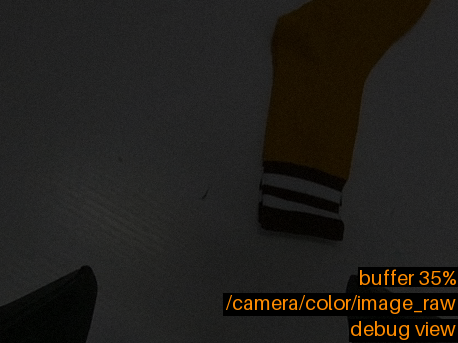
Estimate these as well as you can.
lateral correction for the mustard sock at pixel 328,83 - Right
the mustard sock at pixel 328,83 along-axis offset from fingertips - 0.255m
